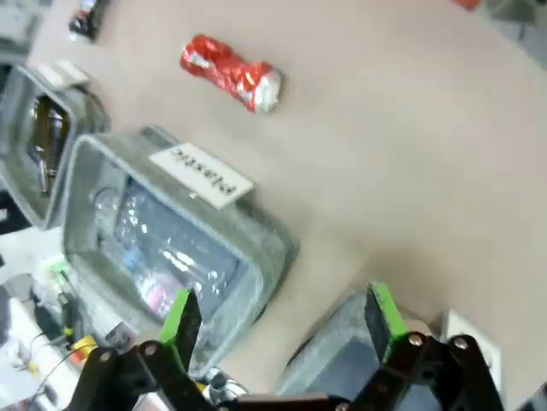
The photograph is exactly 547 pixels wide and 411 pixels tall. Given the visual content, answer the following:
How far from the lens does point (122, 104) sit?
16.75 inches

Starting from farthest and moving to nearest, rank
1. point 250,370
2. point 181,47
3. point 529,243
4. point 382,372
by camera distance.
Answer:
point 250,370, point 181,47, point 529,243, point 382,372

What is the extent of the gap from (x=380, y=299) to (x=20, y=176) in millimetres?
698

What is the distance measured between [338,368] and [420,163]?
274 millimetres

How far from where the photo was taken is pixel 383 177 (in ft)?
1.05

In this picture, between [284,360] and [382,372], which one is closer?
[382,372]

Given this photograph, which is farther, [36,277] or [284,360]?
[36,277]

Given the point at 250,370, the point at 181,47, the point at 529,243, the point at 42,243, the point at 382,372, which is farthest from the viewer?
the point at 42,243

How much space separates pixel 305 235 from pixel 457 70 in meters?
0.26

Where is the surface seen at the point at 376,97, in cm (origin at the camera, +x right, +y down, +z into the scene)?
(11.1, -12.3, 30.9)

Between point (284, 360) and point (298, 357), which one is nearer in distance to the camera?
point (298, 357)

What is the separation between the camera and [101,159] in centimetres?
38.5

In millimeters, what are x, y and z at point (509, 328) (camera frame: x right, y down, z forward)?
(297, 147, 290)

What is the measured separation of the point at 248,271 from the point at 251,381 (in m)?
0.19

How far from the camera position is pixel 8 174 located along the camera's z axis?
47.0 centimetres

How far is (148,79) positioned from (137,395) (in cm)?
42.9

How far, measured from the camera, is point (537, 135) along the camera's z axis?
249 millimetres

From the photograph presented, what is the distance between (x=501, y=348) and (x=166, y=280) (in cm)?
45.4

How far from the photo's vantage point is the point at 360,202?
0.33 meters

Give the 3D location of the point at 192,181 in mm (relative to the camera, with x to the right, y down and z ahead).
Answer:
(-87, -31, 325)

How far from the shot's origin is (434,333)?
1.059 feet

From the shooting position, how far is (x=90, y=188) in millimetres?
391

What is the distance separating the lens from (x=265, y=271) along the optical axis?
284mm
